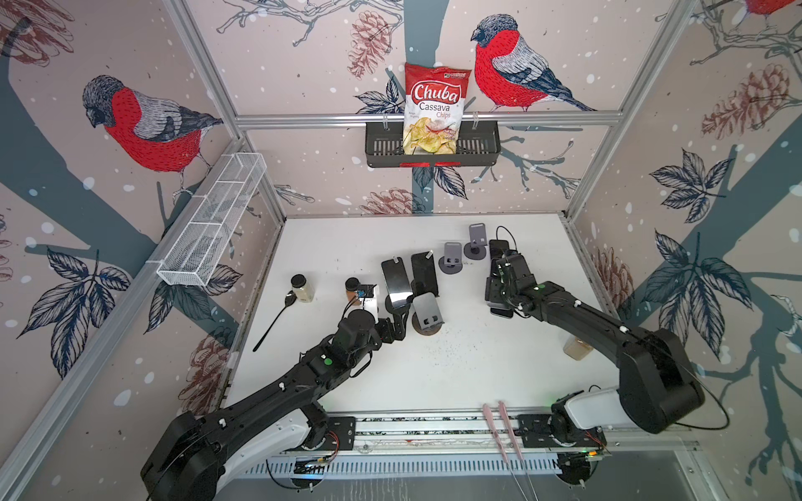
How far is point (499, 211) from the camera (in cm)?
128.4
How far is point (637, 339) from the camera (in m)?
0.469
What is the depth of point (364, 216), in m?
1.273
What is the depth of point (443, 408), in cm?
78.9
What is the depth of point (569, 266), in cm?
107.8
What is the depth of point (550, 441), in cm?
73.0
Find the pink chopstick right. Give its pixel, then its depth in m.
(502, 409), 0.795 m
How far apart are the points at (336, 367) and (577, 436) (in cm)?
56.3
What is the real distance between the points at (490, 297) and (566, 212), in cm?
67.9
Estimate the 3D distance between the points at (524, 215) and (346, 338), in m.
0.932
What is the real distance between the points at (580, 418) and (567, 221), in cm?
84.5
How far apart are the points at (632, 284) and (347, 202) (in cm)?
102.8
